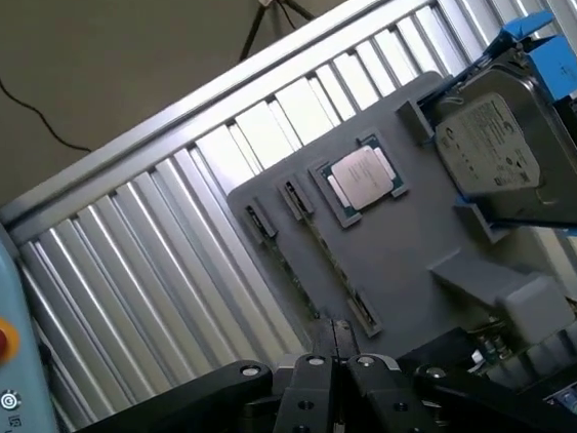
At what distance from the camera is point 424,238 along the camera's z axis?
1.105 feet

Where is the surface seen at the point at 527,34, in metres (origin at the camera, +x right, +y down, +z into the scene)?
(0.107, -0.082, 0.176)

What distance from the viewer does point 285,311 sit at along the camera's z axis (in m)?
0.351

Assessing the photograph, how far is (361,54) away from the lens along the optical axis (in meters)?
0.342

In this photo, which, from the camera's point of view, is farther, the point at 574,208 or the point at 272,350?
the point at 272,350

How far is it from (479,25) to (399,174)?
149 mm

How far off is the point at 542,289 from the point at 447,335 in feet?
0.404

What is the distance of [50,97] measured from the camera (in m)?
1.174

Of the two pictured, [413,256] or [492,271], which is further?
[413,256]

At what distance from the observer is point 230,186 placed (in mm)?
349

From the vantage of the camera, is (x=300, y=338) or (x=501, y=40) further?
(x=300, y=338)

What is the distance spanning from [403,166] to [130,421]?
295mm

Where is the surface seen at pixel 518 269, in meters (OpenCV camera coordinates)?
(0.196, 0.045, 0.337)

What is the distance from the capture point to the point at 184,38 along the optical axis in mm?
1141

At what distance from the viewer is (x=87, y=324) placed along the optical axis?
35.9 cm

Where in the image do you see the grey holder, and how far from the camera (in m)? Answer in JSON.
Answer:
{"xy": [403, 265], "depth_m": 0.338}

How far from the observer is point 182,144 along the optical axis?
0.350 m

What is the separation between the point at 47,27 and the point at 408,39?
1213 millimetres
